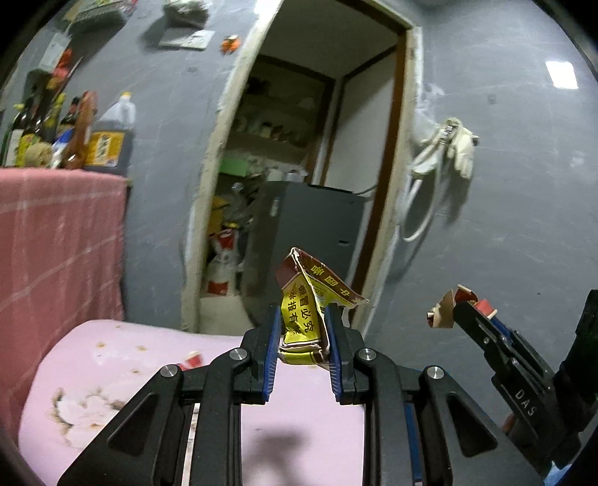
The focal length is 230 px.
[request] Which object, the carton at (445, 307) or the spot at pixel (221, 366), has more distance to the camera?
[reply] carton at (445, 307)
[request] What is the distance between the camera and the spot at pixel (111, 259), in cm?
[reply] 42.6
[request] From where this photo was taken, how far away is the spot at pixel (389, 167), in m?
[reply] 0.893
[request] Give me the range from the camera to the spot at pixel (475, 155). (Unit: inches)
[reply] 24.4
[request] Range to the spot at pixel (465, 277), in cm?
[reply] 65.1
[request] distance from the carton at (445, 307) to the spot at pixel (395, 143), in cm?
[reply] 92.4
